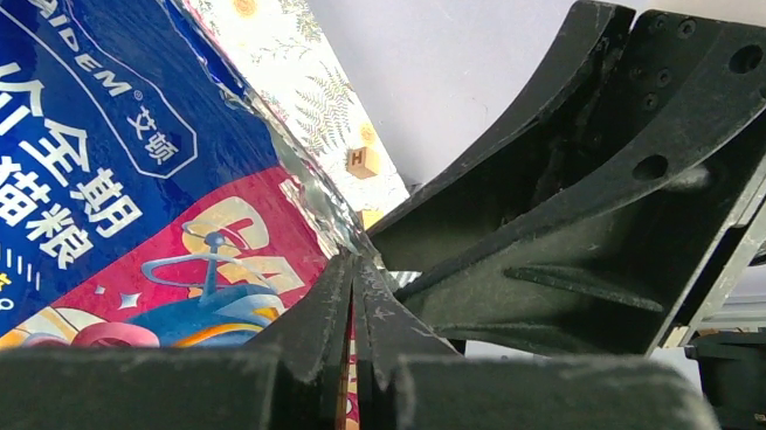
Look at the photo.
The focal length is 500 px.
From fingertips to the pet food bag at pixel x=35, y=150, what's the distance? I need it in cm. Roughly 10 cm
